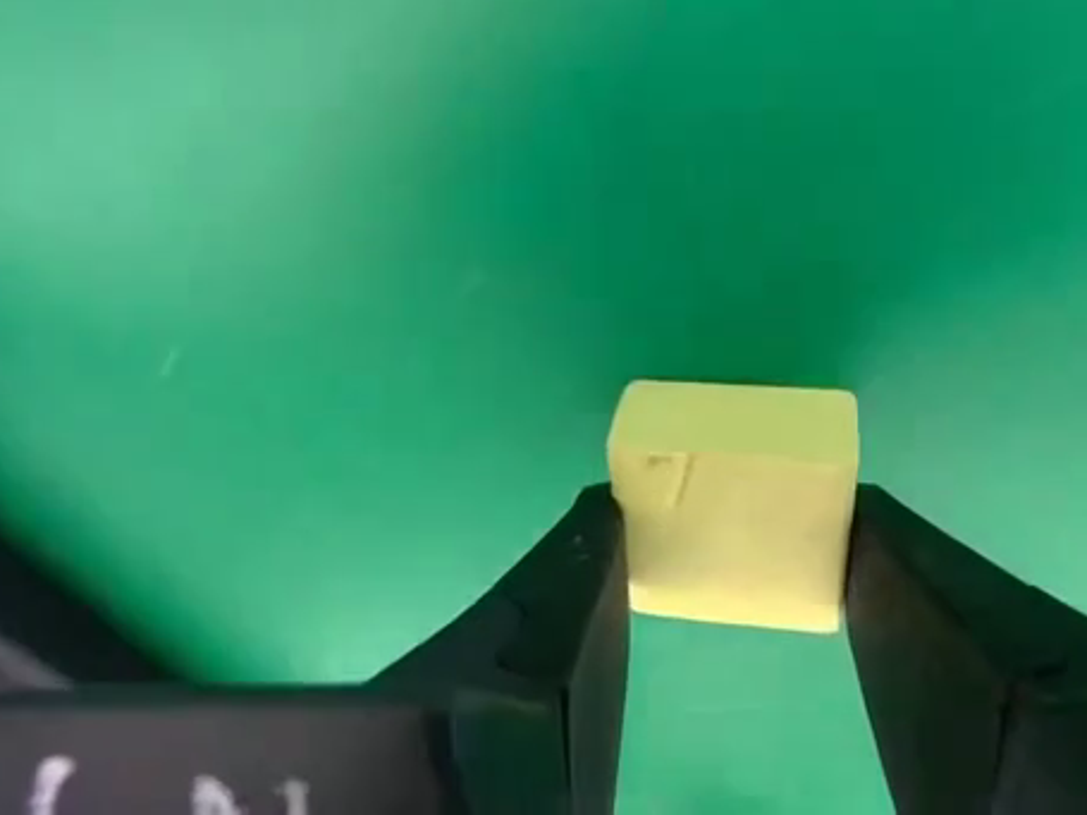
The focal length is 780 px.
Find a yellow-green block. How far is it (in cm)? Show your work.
Pixel: (737, 503)
Opposite edges: (721, 623), (737, 384)
Size in the image = √((737 - 721)² + (623 - 384)²) = 240 px
True size ≈ 3.2 cm
Depth = focal length × true size / size in the image = 780 × 3.2 / 240 = 10.4 cm
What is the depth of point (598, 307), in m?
0.119
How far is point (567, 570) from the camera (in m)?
0.077
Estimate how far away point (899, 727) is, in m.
0.081
